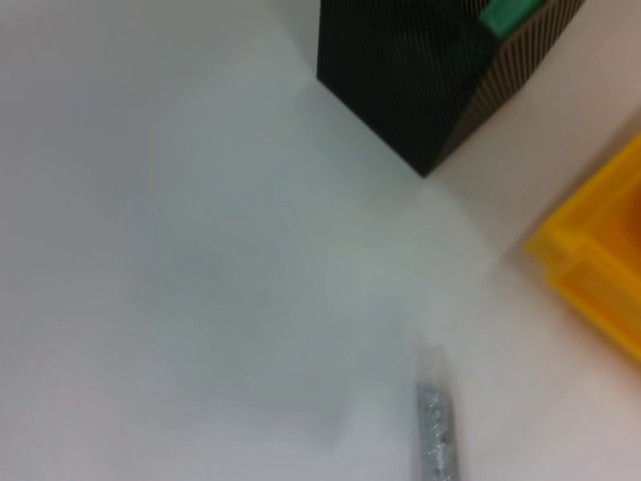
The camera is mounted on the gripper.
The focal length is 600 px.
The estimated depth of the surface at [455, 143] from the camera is 261 millimeters.
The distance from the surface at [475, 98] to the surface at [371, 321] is 102 millimeters.
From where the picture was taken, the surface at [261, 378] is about 250 millimeters away.
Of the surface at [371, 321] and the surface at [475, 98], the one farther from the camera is the surface at [371, 321].
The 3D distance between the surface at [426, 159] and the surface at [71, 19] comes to 179 millimeters.
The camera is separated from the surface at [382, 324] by 258 millimeters.
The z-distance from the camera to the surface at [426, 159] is 259 millimeters.
